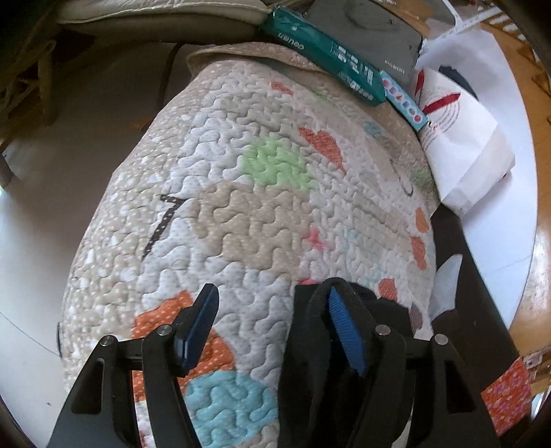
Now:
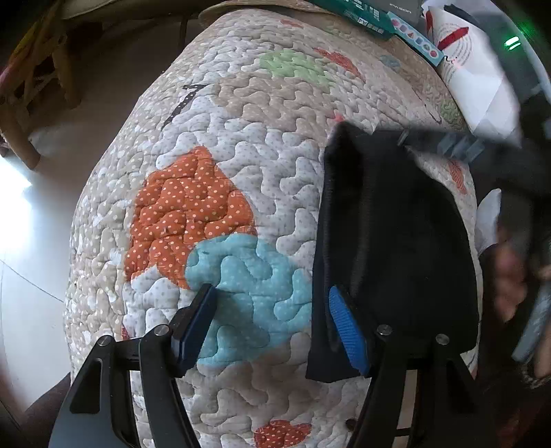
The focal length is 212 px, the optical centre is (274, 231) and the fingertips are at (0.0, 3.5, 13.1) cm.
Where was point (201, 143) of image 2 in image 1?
[184, 287]
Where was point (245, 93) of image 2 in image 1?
[225, 217]
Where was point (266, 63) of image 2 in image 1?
[249, 165]
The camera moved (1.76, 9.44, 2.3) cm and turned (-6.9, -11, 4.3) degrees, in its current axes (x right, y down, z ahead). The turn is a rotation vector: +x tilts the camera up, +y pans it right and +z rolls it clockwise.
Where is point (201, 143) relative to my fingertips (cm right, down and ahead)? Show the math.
Match in image 1: (184, 287)
Lens distortion: too large to triangulate
Estimated depth ≈ 14.2 cm
Right of the camera ≈ -5.4 cm
Down from the camera ≈ -6.6 cm
From the fingertips = (right, down, depth) − fingertips = (-5.4, -6.6, 14.2) − (0.0, 3.5, 13.1) = (-5.4, -10.1, 1.1) cm
Would the fingertips close on that exact spot? no
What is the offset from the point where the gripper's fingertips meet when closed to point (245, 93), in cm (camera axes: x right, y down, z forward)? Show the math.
Match in image 1: (225, 217)
Lens distortion: too large to triangulate
Estimated depth ≈ 16.4 cm
Right of the camera ≈ -2.7 cm
Down from the camera ≈ -12.8 cm
From the fingertips = (right, down, depth) − fingertips = (-2.7, -12.8, 16.4) − (0.0, 3.5, 13.1) = (-2.7, -16.3, 3.3) cm
Would the fingertips close on that exact spot? no
